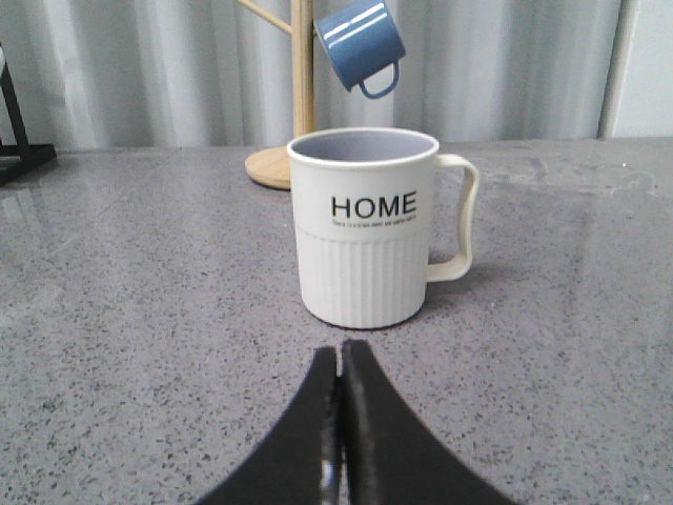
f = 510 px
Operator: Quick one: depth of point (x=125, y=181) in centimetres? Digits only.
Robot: 54
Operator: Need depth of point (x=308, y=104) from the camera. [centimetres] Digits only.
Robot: 50
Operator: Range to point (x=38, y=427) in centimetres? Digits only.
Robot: 22
